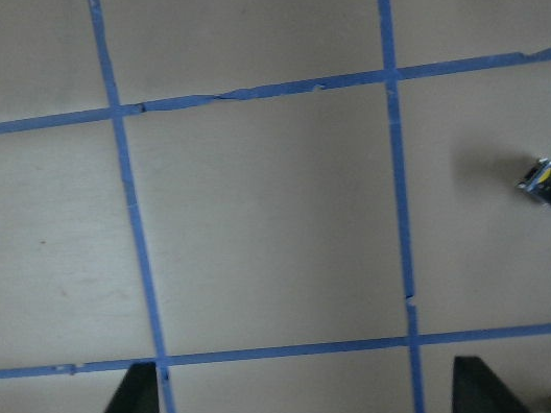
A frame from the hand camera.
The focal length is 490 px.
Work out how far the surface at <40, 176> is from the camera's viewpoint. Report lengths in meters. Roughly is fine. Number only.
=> 0.44
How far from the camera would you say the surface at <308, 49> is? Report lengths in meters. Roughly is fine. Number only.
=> 0.40
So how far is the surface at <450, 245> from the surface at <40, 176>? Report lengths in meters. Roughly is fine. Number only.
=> 0.37
